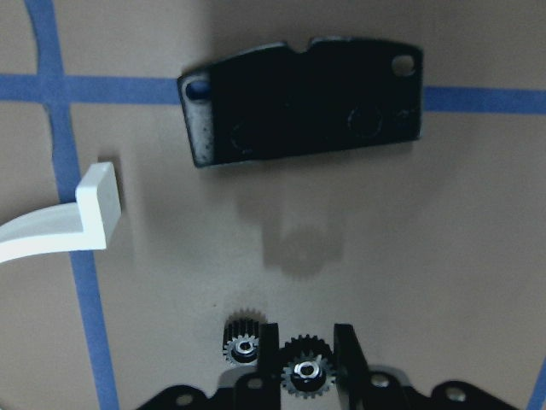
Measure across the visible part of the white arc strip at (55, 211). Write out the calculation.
True size ≈ 4.3 cm
Edges: (17, 217), (119, 203)
Apparent size = √((119 - 17)² + (217 - 203)²) = 103 px
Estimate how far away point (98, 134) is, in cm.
15.4
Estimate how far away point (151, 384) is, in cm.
20.5
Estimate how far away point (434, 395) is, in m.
0.106
